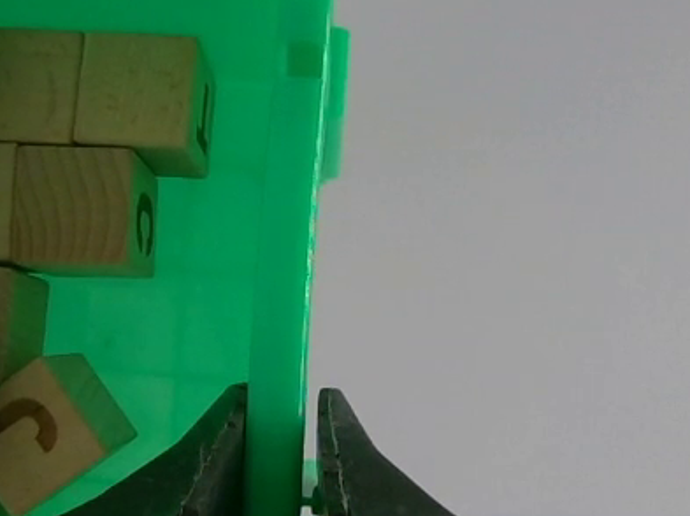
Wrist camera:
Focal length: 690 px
Can you measure pixel <306, 92> to pixel <232, 125>? In centimeters, please. A rough figure will do. 7 centimetres.
Can you measure pixel <492, 141> to pixel <237, 325>? In centimeters, please. A rough figure will do. 40 centimetres.
Can you measure pixel <230, 113> to pixel <634, 92>? In centimeters, please. A rough figure will do. 42 centimetres.
distance camera pixel <306, 92>
In centimeters, please. A rough figure will do. 13 centimetres.
Please report the distance between the lens and pixel <237, 325>. In centimeters, please. A rough figure will do. 19 centimetres.
Find the distance between pixel <232, 125> and the camera. In centimeters, please. A rough figure will do. 19 centimetres.
Is pixel <230, 113> farther from the camera than pixel <657, 206>? Yes or no? No.
